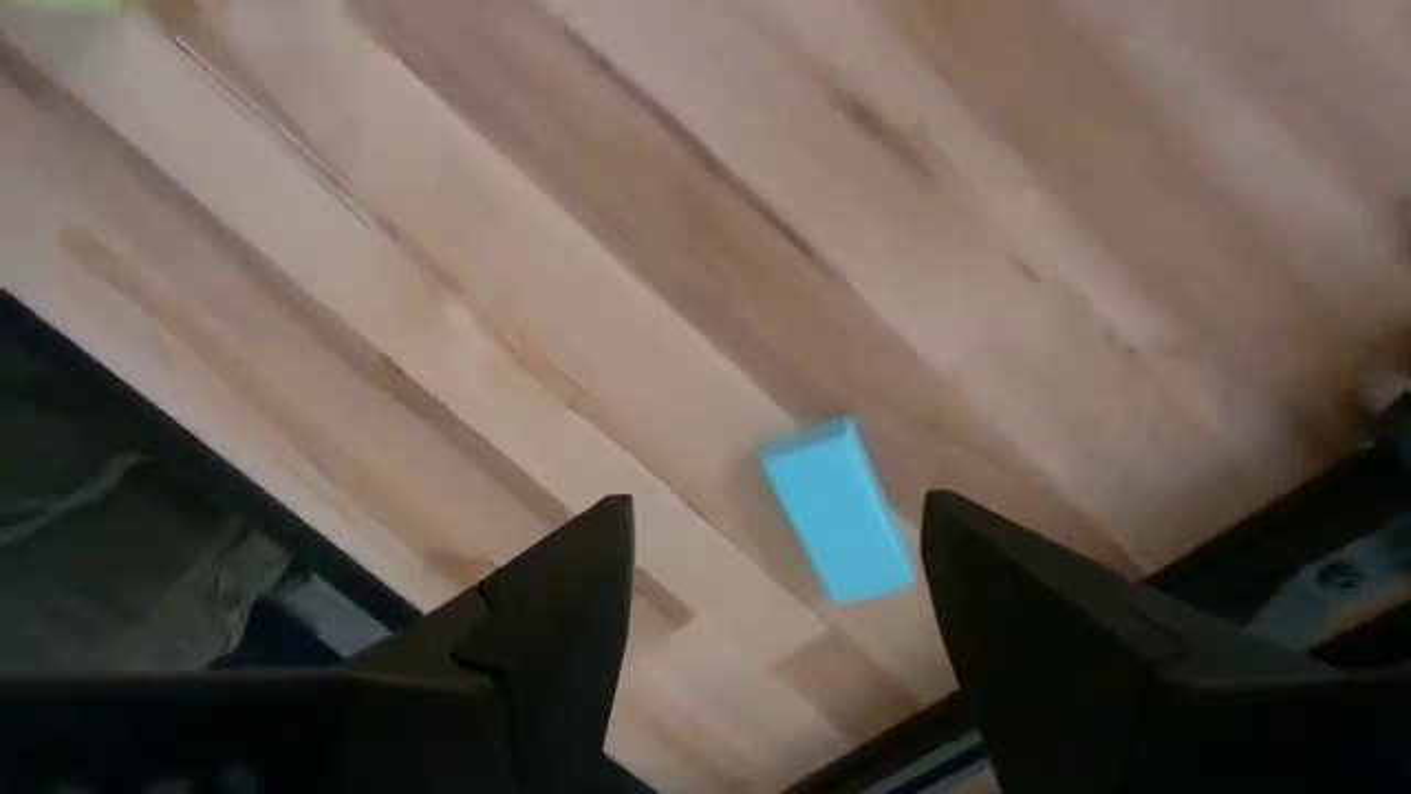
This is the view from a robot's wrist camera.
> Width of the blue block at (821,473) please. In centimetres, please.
around 3.1 centimetres
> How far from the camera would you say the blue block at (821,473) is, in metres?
around 0.228 metres
